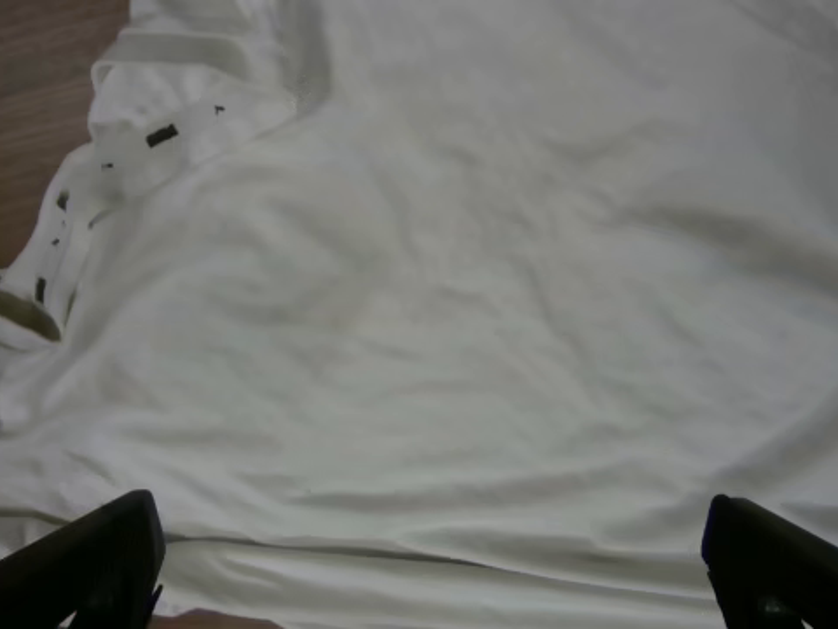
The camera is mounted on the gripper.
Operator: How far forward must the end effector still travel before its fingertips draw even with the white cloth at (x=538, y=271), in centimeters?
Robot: 14.5 cm
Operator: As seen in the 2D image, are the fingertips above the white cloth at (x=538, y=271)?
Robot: No
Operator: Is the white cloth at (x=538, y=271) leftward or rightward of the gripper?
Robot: Right
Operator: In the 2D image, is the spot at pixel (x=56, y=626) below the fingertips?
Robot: Yes
